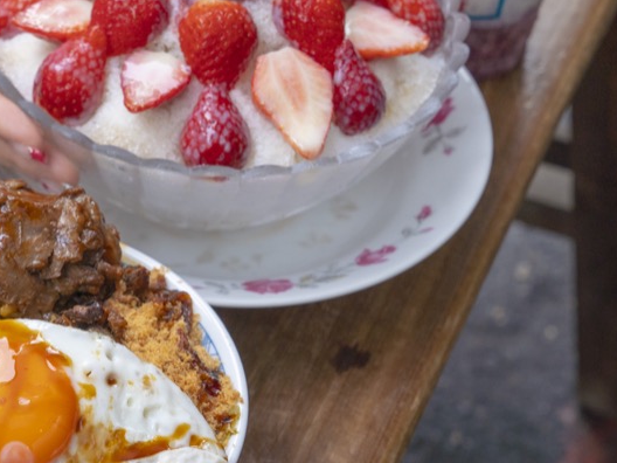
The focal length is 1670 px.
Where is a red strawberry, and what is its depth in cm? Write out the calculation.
Pixel: (295, 98)
Endpoints: (272, 52), (319, 156)
Size in pixels = sqrt((319 - 272)^2 + (156 - 52)^2) = 114 px
Real size ≈ 4.3 cm
Depth = focal length * real size / size in pixels = 1670 * 4.3 / 114 = 63.0 cm
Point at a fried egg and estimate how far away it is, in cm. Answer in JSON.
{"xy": [20, 446], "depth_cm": 50.9}
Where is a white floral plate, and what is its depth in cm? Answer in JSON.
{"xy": [339, 223], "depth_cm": 68.4}
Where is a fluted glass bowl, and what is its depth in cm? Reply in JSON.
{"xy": [217, 184], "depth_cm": 61.9}
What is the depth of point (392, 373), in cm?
63.6
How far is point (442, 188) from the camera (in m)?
0.67
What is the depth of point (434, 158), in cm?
68.7
